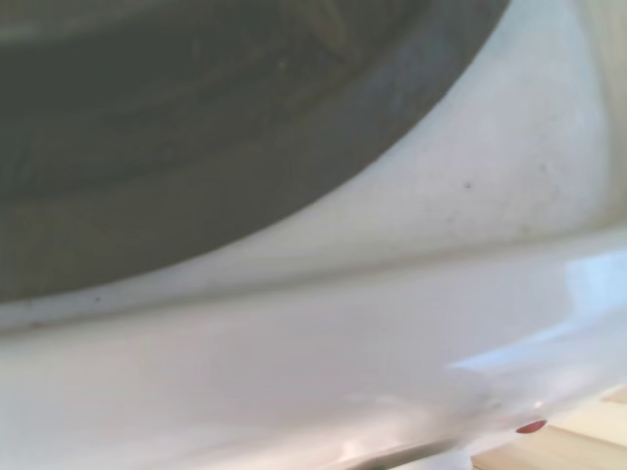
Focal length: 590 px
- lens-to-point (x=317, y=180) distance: 11.0 cm
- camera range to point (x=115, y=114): 10.1 cm
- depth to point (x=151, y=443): 9.2 cm
